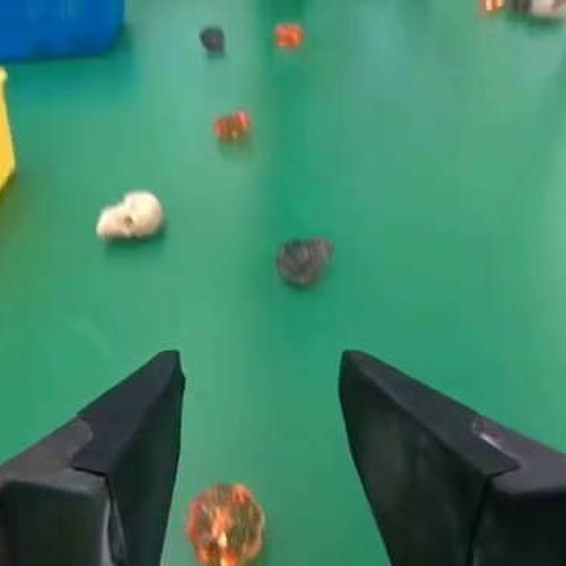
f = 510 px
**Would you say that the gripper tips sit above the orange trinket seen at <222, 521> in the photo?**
yep

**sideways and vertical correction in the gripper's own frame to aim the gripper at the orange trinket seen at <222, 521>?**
0.8 cm to the left and 7.2 cm down

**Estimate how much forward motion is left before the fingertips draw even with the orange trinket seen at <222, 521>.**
3.2 cm

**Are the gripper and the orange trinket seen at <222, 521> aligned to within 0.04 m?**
nope

